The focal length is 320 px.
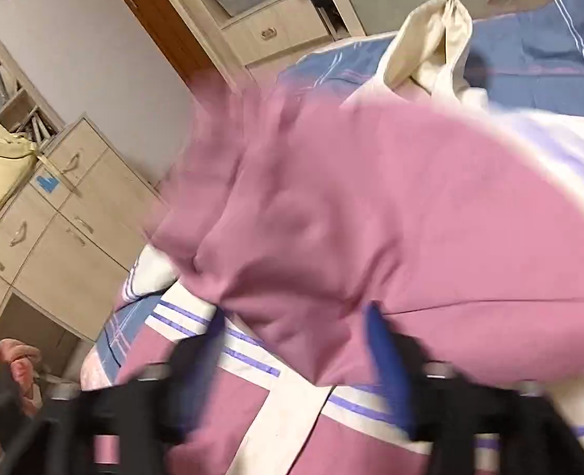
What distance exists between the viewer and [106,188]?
1340mm

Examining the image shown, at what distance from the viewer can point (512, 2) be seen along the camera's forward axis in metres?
0.56

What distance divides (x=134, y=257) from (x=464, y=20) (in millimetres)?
1616

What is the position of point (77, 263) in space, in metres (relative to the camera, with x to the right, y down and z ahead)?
(-1.004, 0.125, 1.265)

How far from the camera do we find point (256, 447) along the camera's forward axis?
0.25 meters

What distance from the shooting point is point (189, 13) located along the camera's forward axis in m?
1.01

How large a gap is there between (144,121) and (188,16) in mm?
1051

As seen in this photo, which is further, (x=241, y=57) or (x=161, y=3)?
(x=161, y=3)

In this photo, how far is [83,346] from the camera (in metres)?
1.60

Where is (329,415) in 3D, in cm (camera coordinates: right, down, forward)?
(3.0, 15.0, 24.1)

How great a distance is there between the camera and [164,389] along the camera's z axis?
0.231 feet

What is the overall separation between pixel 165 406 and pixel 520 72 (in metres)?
0.63

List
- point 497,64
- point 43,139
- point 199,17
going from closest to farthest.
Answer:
point 497,64
point 199,17
point 43,139

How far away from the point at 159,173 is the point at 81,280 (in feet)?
3.27

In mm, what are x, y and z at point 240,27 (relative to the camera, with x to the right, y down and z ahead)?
(-212, -834, 1082)

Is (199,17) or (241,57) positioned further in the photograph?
(241,57)

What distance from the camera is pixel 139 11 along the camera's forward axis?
1.58 m

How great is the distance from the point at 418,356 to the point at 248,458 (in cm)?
24.5

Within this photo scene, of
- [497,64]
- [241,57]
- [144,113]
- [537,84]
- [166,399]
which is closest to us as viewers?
[166,399]

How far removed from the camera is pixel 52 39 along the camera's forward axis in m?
1.27

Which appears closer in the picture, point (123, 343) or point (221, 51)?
point (123, 343)

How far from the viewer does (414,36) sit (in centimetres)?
40.4

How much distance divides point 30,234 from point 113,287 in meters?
0.50
